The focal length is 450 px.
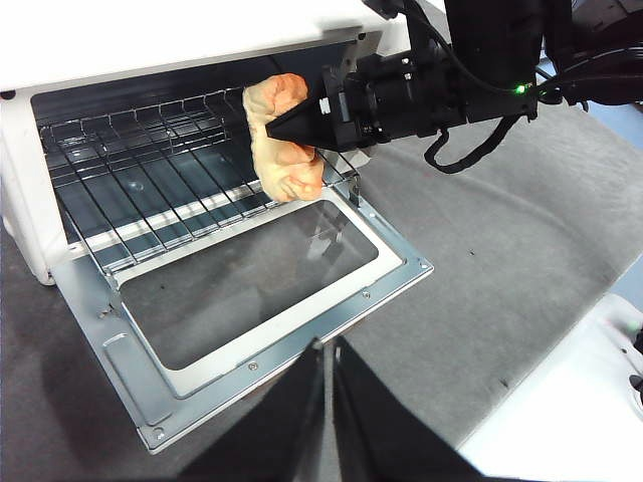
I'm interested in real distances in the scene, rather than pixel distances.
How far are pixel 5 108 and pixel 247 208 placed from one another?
0.796ft

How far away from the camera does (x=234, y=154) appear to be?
0.470m

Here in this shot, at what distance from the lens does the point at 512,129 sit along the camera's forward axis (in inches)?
29.76

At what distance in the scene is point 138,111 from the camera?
46.7cm

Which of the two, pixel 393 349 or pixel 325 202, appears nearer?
pixel 393 349

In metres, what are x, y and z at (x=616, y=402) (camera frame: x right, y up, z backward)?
(0.285, -0.160, -0.455)

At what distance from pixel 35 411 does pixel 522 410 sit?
1.303ft

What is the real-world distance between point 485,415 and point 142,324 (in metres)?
0.307

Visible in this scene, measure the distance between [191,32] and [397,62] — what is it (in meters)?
0.137

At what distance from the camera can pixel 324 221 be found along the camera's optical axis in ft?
1.671

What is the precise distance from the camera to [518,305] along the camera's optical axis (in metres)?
0.506

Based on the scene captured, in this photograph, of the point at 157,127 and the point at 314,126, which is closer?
the point at 314,126

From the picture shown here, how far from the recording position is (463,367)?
435mm

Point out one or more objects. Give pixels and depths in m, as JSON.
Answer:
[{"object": "bench", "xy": [522, 252], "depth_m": 0.565}]

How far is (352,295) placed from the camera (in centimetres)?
40.9

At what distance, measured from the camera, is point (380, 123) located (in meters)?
0.332

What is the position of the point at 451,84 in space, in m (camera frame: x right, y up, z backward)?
(0.083, 0.106, -0.310)

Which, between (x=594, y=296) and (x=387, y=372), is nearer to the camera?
(x=387, y=372)
